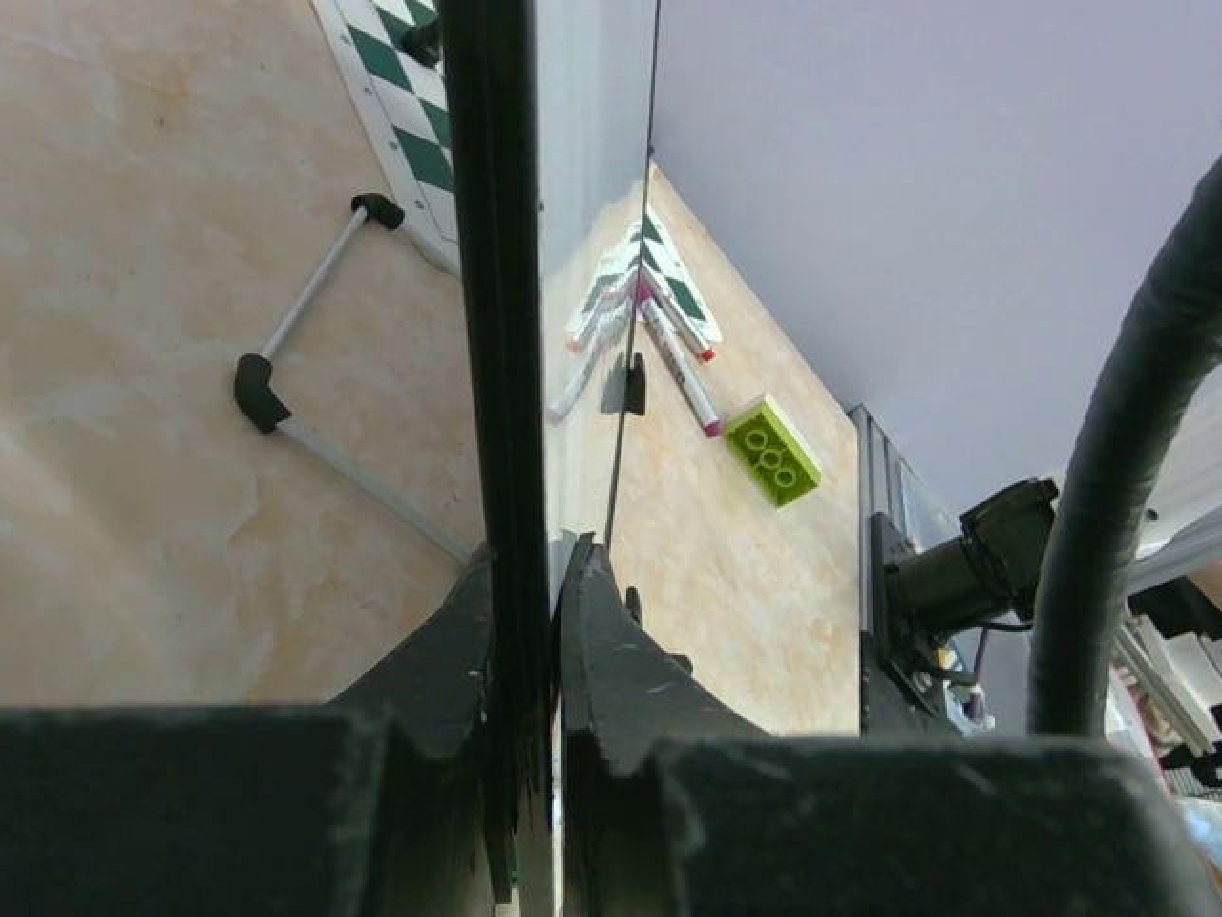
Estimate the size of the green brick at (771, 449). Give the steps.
Real size ≈ 6.9 cm
Edge pixels: (743, 412), (805, 495)
Size in pixels = sqrt((805 - 743)^2 + (495 - 412)^2) = 104 px
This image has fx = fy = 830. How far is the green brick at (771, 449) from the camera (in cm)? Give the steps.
Distance = focal length * real size / size in pixels = 830 * 6.9 / 104 = 55.1 cm
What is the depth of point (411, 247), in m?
0.377
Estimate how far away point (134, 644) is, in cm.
19.5
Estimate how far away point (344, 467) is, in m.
0.275
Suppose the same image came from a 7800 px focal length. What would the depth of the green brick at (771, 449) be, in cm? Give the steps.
Distance = focal length * real size / size in pixels = 7800 * 6.9 / 104 = 517.5 cm
